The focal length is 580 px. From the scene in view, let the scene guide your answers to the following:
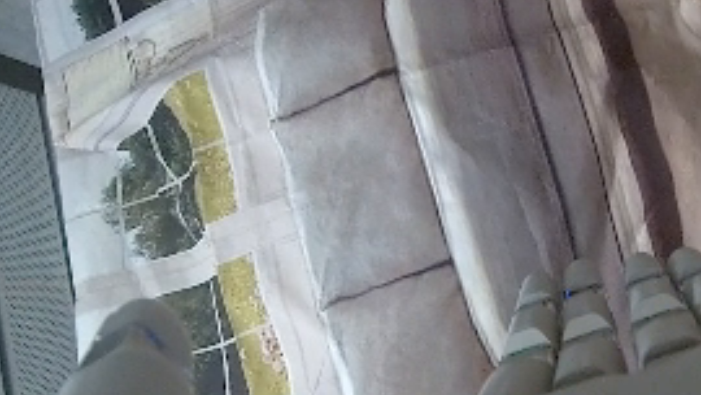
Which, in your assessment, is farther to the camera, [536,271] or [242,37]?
[242,37]

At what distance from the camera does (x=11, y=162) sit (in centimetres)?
174.7

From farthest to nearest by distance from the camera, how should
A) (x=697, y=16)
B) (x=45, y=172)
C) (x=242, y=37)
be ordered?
(x=45, y=172) → (x=242, y=37) → (x=697, y=16)

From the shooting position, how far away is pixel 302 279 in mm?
635

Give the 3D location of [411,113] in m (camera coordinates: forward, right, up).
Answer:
(0.598, 0.065, 0.077)

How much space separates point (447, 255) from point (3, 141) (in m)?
1.490

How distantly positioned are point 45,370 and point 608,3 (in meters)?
1.572

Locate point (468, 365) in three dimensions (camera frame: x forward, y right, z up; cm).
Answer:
(55.9, 11.6, -15.2)

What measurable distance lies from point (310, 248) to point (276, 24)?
22.3 cm

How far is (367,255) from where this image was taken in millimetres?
606

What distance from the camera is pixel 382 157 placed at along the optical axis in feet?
2.001

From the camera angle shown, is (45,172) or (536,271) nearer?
(536,271)

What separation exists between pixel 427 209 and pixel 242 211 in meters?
0.202

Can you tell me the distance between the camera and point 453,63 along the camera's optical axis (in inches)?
23.27

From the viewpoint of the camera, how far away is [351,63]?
625mm

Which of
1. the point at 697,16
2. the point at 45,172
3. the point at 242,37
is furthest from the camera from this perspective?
the point at 45,172

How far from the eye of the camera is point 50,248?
69.55 inches

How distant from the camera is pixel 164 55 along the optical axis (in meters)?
0.853

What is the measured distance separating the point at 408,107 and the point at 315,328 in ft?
0.746

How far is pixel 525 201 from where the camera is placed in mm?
554

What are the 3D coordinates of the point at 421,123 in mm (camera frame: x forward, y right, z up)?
(593, 74, 68)

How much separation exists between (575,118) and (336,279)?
0.933 feet
